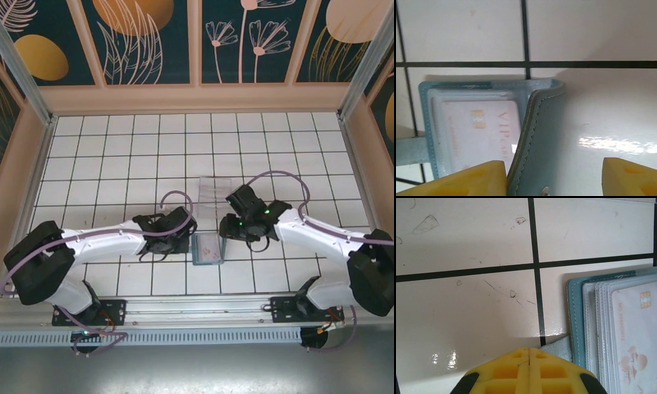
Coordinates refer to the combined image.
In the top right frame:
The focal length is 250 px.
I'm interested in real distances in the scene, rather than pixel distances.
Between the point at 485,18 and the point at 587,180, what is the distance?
117 millimetres

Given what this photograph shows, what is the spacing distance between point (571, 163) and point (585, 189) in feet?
0.061

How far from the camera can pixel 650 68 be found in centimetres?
12.0

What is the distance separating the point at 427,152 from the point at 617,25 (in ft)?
0.522

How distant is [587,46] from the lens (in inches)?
5.12

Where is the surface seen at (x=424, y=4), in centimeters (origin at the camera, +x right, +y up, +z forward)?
(-6.9, 6.3, 16.8)

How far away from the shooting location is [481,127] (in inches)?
6.23

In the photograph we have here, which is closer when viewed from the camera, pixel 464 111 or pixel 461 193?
pixel 461 193

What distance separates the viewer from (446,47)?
0.170m

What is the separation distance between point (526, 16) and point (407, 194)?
0.105 m

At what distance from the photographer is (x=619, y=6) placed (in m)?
0.118

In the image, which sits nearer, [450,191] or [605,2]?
[450,191]

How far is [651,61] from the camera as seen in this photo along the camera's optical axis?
0.389ft

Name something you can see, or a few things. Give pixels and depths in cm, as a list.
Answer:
- pale card (479, 129): 15.9 cm

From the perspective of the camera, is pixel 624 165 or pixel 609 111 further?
pixel 609 111

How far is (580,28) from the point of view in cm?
12.9

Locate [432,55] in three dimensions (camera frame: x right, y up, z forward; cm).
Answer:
(-6.6, 3.0, 17.7)

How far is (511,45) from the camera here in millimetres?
149
